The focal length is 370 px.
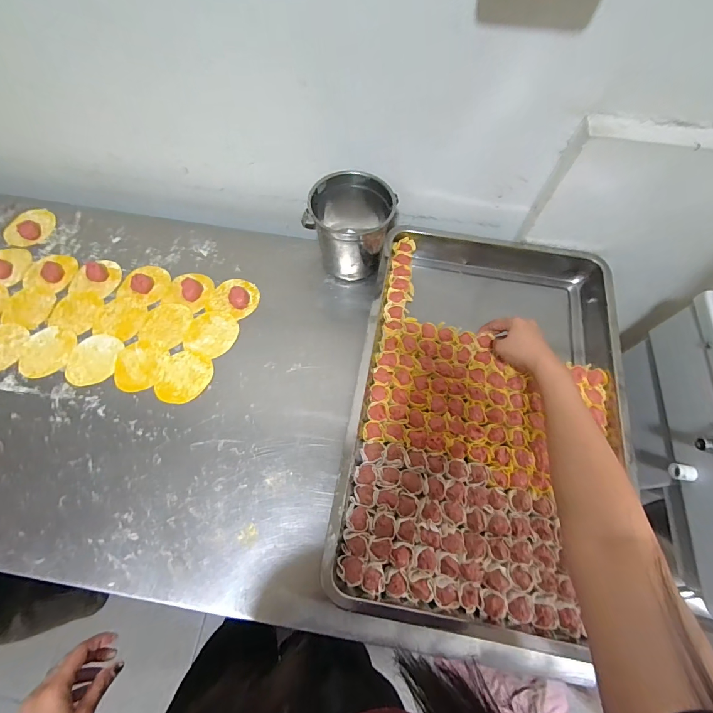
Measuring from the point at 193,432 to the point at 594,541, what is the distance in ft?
1.646

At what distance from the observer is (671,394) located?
0.613 meters

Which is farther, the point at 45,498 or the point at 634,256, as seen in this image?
the point at 634,256

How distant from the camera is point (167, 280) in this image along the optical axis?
64.8cm

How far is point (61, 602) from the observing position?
864mm

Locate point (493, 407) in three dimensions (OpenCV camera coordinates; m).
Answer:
(0.203, 0.076, 0.545)

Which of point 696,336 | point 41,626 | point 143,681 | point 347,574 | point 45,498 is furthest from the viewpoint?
point 143,681

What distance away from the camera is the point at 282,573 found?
1.547 feet

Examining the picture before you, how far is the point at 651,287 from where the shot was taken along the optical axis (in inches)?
26.91

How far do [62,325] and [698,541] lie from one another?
3.377 feet

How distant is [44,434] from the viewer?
20.99 inches

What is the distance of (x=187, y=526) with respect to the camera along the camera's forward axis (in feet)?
1.622

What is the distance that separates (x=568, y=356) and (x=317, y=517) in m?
0.495

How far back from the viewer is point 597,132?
18.87 inches

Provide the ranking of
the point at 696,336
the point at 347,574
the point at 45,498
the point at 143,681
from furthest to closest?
1. the point at 143,681
2. the point at 696,336
3. the point at 45,498
4. the point at 347,574

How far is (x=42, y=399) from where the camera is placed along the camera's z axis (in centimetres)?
55.2

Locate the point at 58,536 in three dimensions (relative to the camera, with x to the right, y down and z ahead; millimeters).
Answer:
(-392, 237, 484)

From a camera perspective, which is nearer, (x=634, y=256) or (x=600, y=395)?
(x=600, y=395)

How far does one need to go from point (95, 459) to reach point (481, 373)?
0.578 metres

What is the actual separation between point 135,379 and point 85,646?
0.331 m

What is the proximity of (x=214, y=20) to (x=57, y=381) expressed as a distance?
0.636m

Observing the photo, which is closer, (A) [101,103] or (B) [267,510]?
(B) [267,510]

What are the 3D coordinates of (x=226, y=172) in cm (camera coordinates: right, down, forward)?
(-23.6, -33.6, 67.2)
